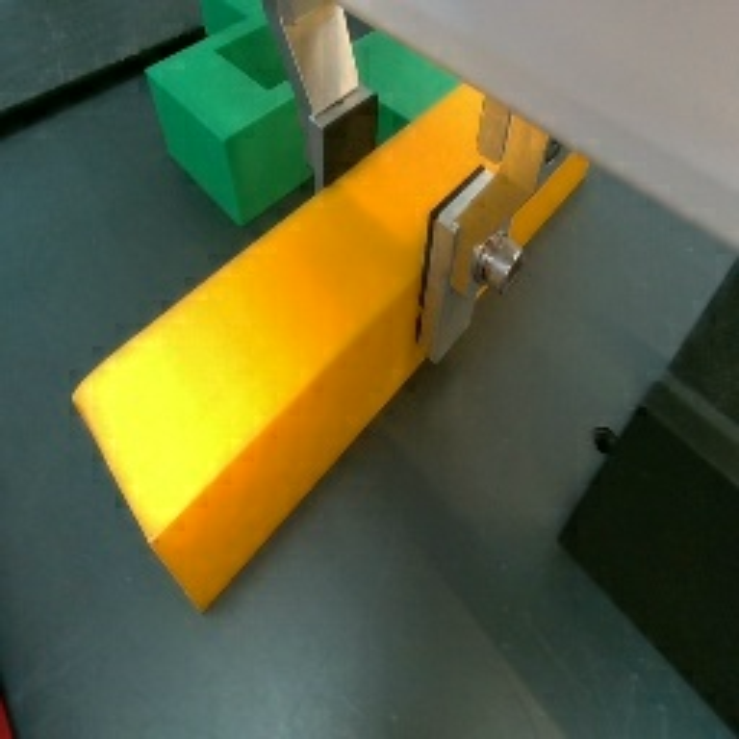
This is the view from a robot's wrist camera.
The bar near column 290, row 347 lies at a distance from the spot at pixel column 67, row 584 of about eight centimetres.
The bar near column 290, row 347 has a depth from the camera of ten centimetres.
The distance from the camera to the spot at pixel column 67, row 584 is twelve centimetres.
